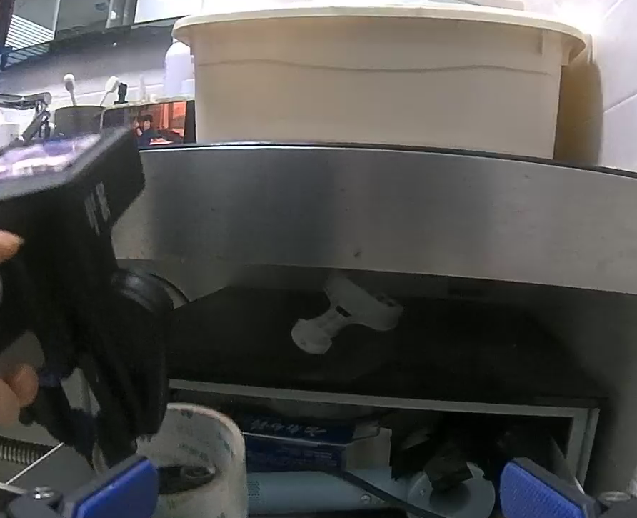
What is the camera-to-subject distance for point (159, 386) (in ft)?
0.778

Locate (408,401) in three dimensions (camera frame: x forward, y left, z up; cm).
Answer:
(38.9, -6.9, -10.8)

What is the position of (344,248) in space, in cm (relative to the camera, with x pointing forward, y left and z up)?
(31.0, -1.5, 0.6)

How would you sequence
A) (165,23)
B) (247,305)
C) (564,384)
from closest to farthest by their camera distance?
(564,384)
(247,305)
(165,23)

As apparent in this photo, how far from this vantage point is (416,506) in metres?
0.401

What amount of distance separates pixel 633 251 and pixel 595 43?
31.7 cm

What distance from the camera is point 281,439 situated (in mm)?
484

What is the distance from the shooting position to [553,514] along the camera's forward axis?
0.089 metres

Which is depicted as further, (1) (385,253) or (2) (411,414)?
(2) (411,414)

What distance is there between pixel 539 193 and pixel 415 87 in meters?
0.263

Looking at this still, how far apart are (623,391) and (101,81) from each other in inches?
38.58

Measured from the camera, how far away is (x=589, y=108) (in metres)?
0.496

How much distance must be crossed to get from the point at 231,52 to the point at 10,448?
67.0cm

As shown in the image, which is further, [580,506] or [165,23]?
[165,23]

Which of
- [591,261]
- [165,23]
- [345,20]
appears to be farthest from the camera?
[165,23]

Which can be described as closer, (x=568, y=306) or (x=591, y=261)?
(x=591, y=261)

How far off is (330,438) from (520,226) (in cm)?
28.4

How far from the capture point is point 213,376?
42.1 cm

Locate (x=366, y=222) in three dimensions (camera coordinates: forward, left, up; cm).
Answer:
(30.6, -2.8, 2.1)

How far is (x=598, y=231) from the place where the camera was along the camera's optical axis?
285 mm

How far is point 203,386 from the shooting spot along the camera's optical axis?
1.369ft

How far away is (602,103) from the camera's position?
0.467 m

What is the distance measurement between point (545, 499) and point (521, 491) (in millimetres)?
12
